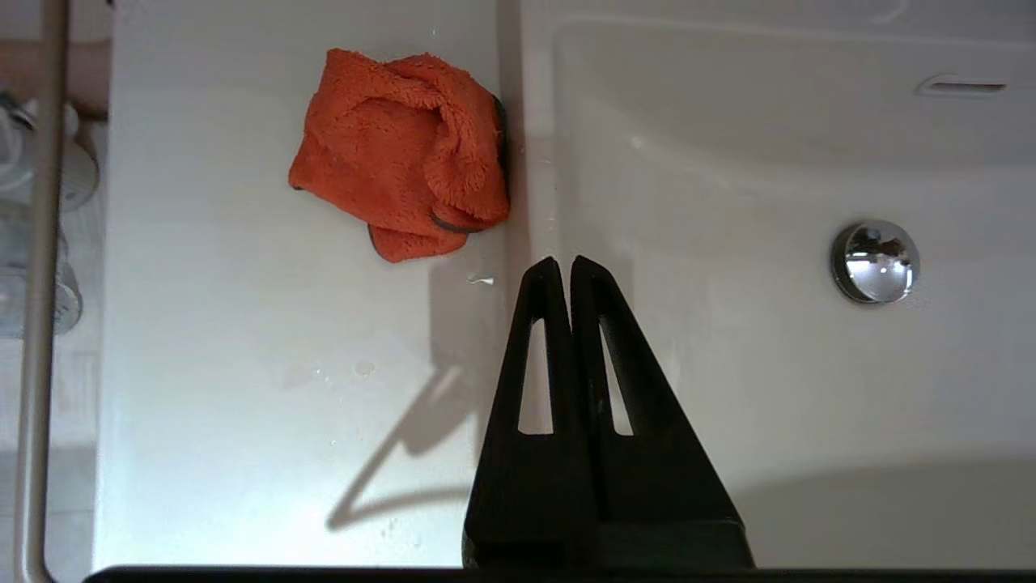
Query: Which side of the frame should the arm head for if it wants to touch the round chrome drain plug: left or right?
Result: right
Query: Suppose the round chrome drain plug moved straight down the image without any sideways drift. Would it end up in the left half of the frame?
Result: no
